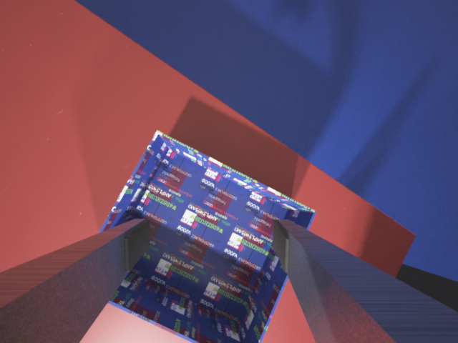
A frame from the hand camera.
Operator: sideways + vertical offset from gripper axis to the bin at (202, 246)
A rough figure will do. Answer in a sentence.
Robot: I'd say 3 cm left and 9 cm down.
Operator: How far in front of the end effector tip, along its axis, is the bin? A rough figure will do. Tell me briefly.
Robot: Still 18 cm.
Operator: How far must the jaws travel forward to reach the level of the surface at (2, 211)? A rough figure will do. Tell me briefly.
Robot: Still 17 cm.
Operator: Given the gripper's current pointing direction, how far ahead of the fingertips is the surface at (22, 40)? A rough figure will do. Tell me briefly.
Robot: 22 cm in the pointing direction.
